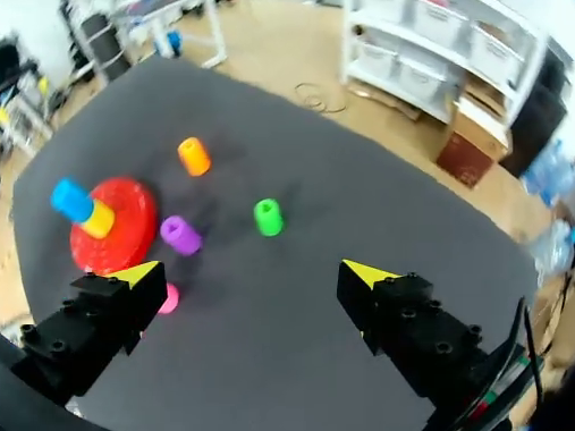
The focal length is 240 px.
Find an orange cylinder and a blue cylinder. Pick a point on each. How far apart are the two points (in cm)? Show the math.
Orange cylinder: pixel (191, 151), depth: about 33.4 cm
Blue cylinder: pixel (73, 202), depth: about 23.7 cm
Gap in the image plane: about 15.5 cm
Depth gap = 33.4 - 23.7 = 9.7 cm
Total distance = sqrt(gap in the image plane^2 + depth gap^2) = sqrt(15.5^2 + 9.7^2) = 18.3 cm
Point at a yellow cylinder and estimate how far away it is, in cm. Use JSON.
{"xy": [98, 225], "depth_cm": 28.0}
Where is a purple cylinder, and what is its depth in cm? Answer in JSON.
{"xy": [178, 234], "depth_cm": 26.0}
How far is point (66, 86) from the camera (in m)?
2.219
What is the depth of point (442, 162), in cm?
110.4
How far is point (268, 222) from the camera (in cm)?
27.3
